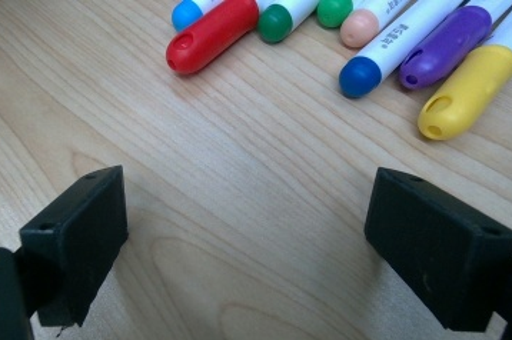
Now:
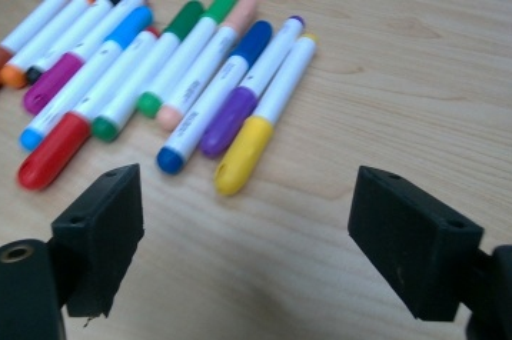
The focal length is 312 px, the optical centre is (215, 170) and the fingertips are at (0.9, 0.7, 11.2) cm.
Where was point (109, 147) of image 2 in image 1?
[271, 50]
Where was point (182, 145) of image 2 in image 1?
[383, 60]
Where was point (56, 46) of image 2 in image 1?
out of view
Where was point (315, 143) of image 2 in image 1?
out of view
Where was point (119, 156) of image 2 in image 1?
[283, 63]
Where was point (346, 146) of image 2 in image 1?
out of view
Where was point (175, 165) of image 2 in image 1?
[367, 83]
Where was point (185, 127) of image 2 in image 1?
[390, 40]
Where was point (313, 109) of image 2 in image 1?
out of view
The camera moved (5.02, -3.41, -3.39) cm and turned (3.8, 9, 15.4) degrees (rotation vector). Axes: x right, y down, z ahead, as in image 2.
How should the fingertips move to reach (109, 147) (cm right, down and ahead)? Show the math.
In image 1: (271, 50)
Lens distortion: small
With the camera's turn undone = (271, 50) rotated by (-3.8, -9, -15.4) degrees = (191, 70)
Parallax in x = 191 - 109 = 82 px
Pixels from centre = 191 - 215 = -24 px
Depth = (focal length * move right - pixels from centre * move ahead) / parallax = (312 * 5.02 - (-24) * (-3.39)) / 82 = (1566.24 - 81.36) / 82 = 1484.88 / 82 = 18.1 cm
Right of the camera = (x - centre x) * depth / focal length = (109 - 215) * 18.1 / 312 = -6.1 cm
Down from the camera = (y - centre y) * depth / focal length = (147 - 170) * 18.1 / 312 = -1.3 cm
Offset = (right, down, depth) - fingertips = (-6.1, -1.3, 18.1) - (0.9, 0.7, 11.2) = (-7.0, -2.0, 6.9) cm
Between the fingers? no
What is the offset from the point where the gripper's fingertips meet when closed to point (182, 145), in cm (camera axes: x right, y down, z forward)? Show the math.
In image 1: (383, 60)
Lens distortion: small
With the camera's turn undone = (383, 60) rotated by (-3.8, -9, -15.4) degrees = (293, 58)
Parallax in x = 293 - 182 = 111 px
Pixels from centre = 293 - 215 = 78 px
Depth = (focal length * move right - pixels from centre * move ahead) / parallax = (312 * 5.02 - 78 * (-3.39)) / 111 = (1566.24 - (-264.42)) / 111 = 1830.66 / 111 = 16.5 cm
Right of the camera = (x - centre x) * depth / focal length = (182 - 215) * 16.5 / 312 = -1.7 cm
Down from the camera = (y - centre y) * depth / focal length = (145 - 170) * 16.5 / 312 = -1.3 cm
Offset = (right, down, depth) - fingertips = (-1.7, -1.3, 16.5) - (0.9, 0.7, 11.2) = (-2.6, -2.0, 5.3) cm
Between the fingers? no
